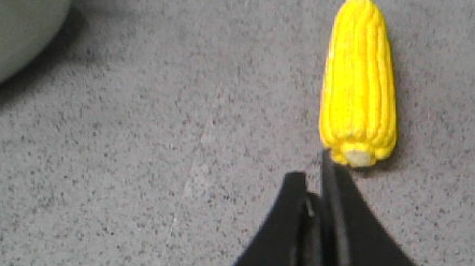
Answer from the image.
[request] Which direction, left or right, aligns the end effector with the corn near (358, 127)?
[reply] right
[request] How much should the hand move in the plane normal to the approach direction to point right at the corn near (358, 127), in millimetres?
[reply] right: 27 millimeters and down: 81 millimeters
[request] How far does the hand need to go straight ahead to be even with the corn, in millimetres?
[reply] about 197 millimeters
